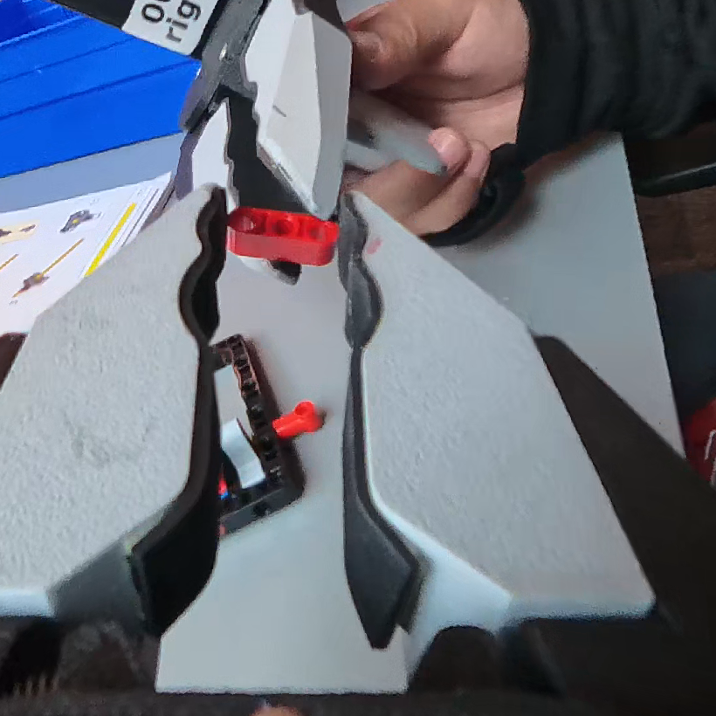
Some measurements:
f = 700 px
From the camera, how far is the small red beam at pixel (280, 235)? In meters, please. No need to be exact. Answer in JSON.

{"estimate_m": 0.14}

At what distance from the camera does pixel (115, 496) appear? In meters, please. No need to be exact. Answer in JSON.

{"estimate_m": 0.07}

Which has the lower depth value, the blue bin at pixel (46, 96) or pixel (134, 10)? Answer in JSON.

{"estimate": "pixel (134, 10)"}

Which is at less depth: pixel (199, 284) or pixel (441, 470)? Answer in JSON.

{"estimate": "pixel (441, 470)"}

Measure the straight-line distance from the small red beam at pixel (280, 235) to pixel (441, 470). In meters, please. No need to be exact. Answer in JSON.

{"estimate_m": 0.08}

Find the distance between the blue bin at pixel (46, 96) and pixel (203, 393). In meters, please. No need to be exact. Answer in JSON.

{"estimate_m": 0.48}

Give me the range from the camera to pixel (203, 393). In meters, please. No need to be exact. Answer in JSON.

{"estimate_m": 0.09}

